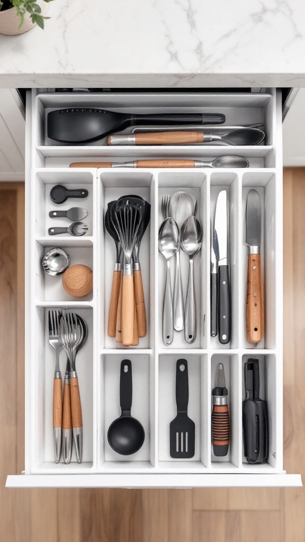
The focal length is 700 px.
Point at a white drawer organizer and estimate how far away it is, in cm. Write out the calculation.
Position in the image: (153, 273)
Endpoints: (147, 485), (161, 92)
Span in the image = √((161 − 147)² + (485 − 92)²) = 393 px
Actual span ≈ 54.2 cm
Distance = focal length × actual span / span in the image = 700 × 54.2 / 393 = 96.5 cm
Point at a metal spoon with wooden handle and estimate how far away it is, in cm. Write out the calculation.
Position in the image: (171, 162)
Endpoints: (70, 164), (247, 161)
Span in the image = √((247 − 70)² + (164 − 161)²) = 177 px
Actual span ≈ 24.7 cm
Distance = focal length × actual span / span in the image = 700 × 24.7 / 177 = 97.7 cm
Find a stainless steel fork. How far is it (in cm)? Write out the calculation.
Position in the image: (57, 381)
Endpoints: (53, 310), (58, 462)
Span in the image = √((58 − 53)² + (462 − 310)²) = 152 px
Actual span ≈ 21.2 cm
Distance = focal length × actual span / span in the image = 700 × 21.2 / 152 = 97.6 cm
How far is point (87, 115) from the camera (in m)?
0.952
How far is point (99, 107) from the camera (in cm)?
97.2
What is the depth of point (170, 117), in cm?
96.2
